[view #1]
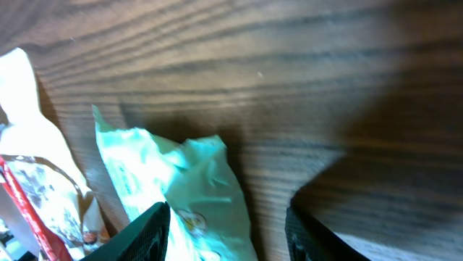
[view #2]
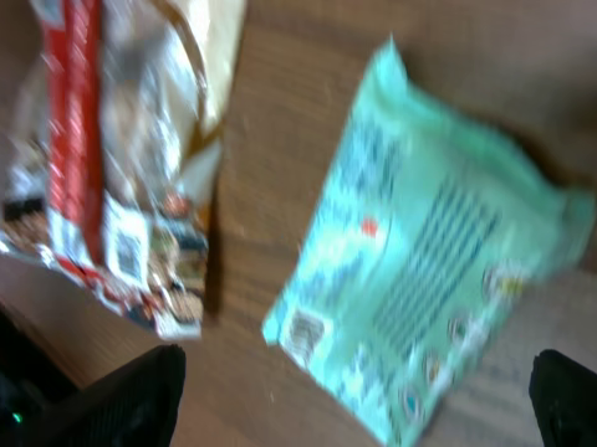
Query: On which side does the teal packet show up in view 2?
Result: right
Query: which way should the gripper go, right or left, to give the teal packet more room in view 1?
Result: right
